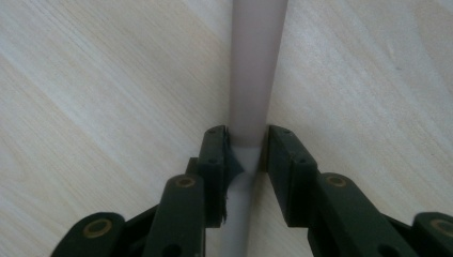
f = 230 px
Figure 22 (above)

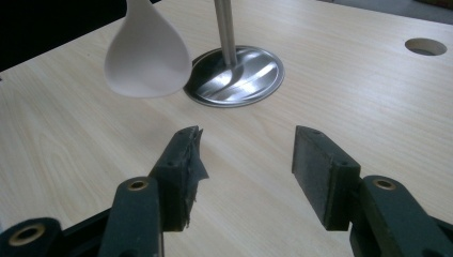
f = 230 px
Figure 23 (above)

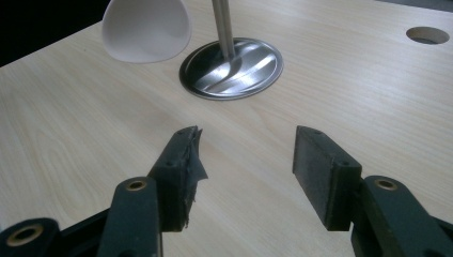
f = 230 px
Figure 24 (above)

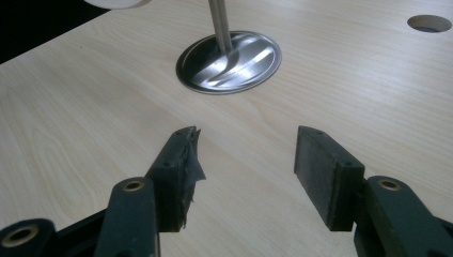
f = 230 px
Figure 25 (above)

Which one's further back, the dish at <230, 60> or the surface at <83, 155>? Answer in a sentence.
The dish at <230, 60> lies farther out.
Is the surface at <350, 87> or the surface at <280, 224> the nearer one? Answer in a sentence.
The nearer one is the surface at <280, 224>.
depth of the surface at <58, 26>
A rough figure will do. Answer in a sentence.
It's roughly 22 inches from the lens.
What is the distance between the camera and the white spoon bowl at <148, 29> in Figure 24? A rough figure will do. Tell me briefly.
About 8 inches from the camera.
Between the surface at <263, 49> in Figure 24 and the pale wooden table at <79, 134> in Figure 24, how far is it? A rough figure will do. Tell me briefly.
Straight line: 11 inches.
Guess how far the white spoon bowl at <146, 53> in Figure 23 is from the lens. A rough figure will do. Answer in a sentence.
I'd estimate 8 inches.
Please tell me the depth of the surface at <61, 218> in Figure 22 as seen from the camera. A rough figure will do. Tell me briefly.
Estimated at 5 inches.
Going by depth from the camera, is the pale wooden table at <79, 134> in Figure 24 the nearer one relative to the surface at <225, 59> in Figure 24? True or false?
true
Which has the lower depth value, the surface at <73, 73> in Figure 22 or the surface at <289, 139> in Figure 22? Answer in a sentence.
It looks like the surface at <289, 139> in Figure 22 is nearer.
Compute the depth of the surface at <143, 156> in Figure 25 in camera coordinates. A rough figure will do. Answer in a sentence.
The depth is 9 inches.
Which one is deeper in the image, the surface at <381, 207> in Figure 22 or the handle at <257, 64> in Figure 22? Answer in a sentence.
The surface at <381, 207> in Figure 22 is further.
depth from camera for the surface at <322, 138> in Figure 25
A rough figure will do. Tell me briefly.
Looks like 3 inches.
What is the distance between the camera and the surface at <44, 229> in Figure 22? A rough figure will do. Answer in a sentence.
I'd estimate 5 inches.
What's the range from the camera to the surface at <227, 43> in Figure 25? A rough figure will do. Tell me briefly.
Maybe 12 inches.
